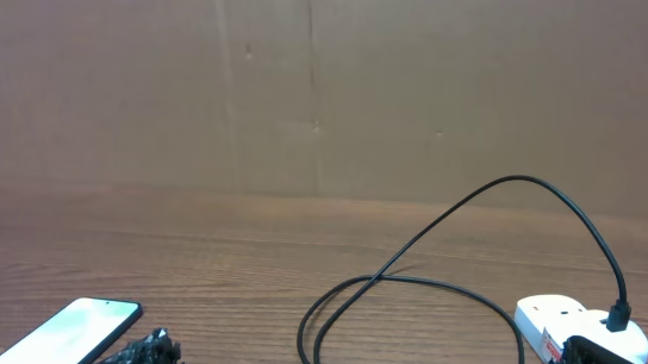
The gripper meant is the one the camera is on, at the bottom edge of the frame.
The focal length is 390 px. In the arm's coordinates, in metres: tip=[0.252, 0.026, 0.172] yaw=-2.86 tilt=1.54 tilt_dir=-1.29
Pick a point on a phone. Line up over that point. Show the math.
Phone: pixel (48, 358)
Going straight down, the gripper lands: below the picture
Error right in the picture ≈ -0.269 m
Error up in the picture ≈ 0.161 m
Picture right, in the arm's axes = (cos(yaw), sin(yaw)) = (cos(-2.86), sin(-2.86)) = (-0.961, -0.278)
Picture up, in the arm's axes = (-sin(yaw), cos(yaw)) = (0.278, -0.961)
Move = error right * picture right + error up * picture up = -0.269 * (-0.961, -0.278) + 0.161 * (0.278, -0.961) = (0.303, -0.080) m
Target = tip + move = (0.252, 0.026) + (0.303, -0.080) = (0.555, -0.054) m
Distance to move = sqrt(0.303^2 + (-0.080)^2) = 0.313 m
Lined up before the move (within 0.02 m)? 0.313 >= 0.02, so no
